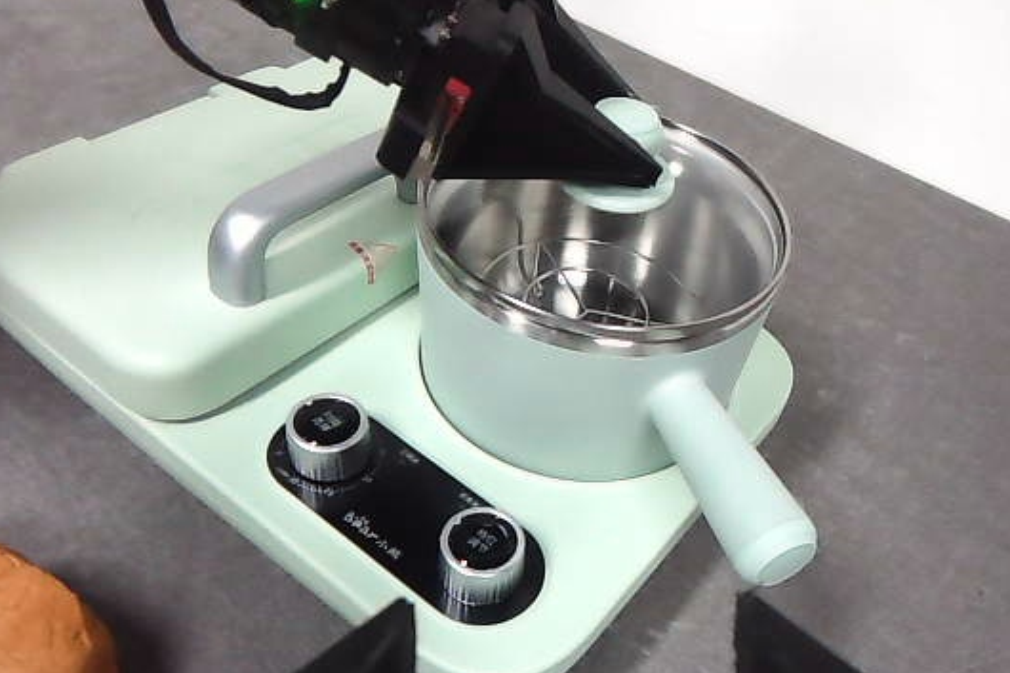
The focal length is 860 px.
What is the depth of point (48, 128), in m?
0.564
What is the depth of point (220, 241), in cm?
35.7
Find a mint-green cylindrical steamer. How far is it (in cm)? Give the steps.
Position in the image: (547, 264)
Endpoints: (424, 364), (756, 336)
Span in pixels = √((756 − 424)² + (364 − 336)²) = 333 px
Real span ≈ 14.4 cm
Depth = focal length × real span ÷ span in pixels = 860 × 14.4 ÷ 333 = 37.2 cm
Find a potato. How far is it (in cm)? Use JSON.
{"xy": [35, 658], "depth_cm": 30.4}
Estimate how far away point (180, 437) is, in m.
0.362
